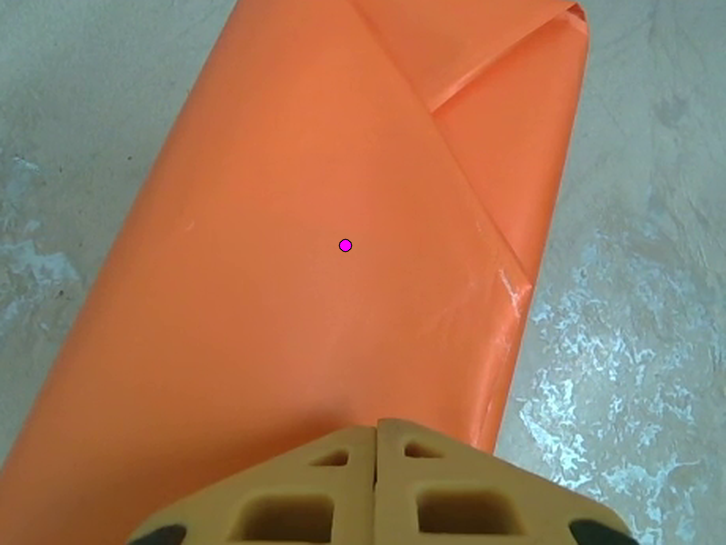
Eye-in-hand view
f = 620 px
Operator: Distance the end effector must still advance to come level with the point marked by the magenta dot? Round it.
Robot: About 2 centimeters.
